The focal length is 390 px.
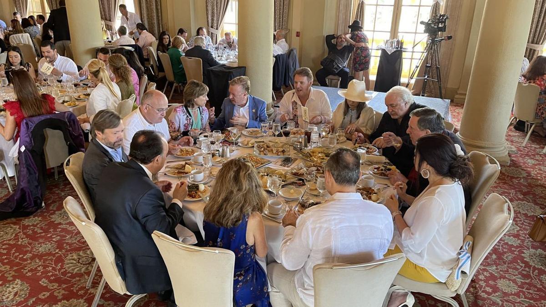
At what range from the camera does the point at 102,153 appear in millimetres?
2619

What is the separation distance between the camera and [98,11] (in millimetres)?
6766

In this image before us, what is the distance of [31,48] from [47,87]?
354 centimetres

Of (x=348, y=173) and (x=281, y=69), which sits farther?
(x=281, y=69)

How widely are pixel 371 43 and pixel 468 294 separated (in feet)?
25.0

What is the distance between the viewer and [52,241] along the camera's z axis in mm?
3402

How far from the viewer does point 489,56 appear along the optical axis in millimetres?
4961

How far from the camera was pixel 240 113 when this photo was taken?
4105mm

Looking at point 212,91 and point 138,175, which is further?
point 212,91

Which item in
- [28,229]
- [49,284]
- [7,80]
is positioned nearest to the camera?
[49,284]

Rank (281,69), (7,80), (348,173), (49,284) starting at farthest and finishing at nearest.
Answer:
(281,69) > (7,80) > (49,284) > (348,173)

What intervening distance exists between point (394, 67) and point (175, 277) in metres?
7.59

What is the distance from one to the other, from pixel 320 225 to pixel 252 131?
2043 millimetres

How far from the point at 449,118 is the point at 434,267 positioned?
556 cm

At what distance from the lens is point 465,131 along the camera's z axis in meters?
5.43

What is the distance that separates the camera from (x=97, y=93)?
424cm

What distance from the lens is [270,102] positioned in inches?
212

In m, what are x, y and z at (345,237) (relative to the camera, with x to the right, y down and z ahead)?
(0.33, 0.38, 1.77)

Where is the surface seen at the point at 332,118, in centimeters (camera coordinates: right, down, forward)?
(62, -37, 414)

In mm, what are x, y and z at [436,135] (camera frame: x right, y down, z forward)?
(903, -98, 2176)

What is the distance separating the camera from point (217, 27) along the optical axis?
10.9 m

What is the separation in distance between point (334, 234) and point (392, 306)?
0.89m

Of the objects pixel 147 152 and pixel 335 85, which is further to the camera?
pixel 335 85
